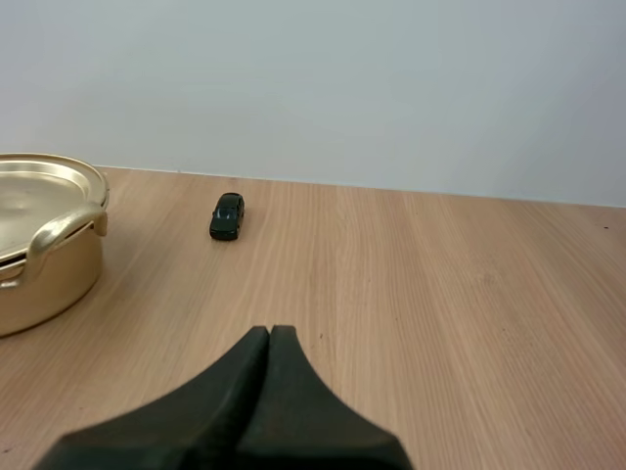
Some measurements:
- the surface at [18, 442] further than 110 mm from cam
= yes
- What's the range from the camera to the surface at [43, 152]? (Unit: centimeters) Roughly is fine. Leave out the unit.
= 48
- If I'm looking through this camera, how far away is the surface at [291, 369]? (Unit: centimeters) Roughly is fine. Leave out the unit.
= 9
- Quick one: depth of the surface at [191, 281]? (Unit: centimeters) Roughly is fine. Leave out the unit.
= 32
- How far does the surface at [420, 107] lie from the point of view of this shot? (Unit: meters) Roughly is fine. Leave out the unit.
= 0.43
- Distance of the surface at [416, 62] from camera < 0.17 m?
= no
